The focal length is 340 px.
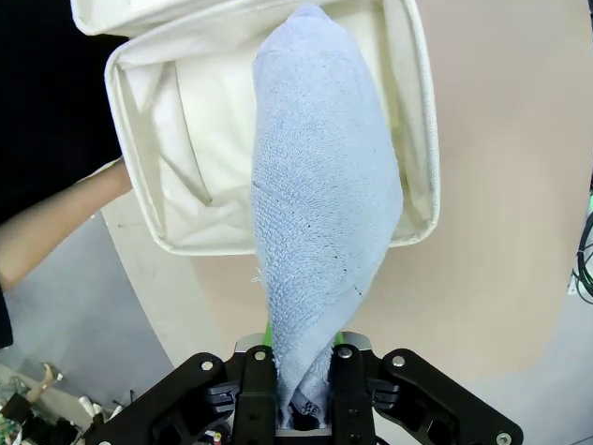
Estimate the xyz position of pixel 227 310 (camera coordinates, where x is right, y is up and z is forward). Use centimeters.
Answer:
(-11.2, -14.2, 52.7)

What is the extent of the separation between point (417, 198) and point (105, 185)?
40.1cm

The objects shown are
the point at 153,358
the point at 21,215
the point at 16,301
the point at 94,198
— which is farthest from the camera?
the point at 16,301

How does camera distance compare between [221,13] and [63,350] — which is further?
[63,350]

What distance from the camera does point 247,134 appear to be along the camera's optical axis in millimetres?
388

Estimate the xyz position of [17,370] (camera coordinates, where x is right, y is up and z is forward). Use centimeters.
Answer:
(-388.3, -205.3, 321.2)

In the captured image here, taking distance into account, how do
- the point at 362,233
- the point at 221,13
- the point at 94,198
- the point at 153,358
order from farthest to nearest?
the point at 153,358, the point at 94,198, the point at 221,13, the point at 362,233

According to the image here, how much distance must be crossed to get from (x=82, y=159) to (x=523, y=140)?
596 millimetres

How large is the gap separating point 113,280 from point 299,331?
2.096 m

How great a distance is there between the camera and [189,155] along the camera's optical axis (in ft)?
1.318

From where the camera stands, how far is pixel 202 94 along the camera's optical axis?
0.373 metres

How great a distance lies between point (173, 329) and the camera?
190.8 cm

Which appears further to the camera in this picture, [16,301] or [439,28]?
[16,301]

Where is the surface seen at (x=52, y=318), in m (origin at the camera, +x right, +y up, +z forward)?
(-2.060, -0.805, 2.266)

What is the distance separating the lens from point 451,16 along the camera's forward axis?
0.295 meters

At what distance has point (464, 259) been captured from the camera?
424 millimetres

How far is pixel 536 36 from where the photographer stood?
0.279m

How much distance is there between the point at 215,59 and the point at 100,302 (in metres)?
2.165

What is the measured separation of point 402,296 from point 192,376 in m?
0.417

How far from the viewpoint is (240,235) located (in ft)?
1.128

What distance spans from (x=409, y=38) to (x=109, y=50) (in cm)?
39.8

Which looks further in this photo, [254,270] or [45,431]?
[45,431]

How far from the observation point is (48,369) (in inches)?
107.44
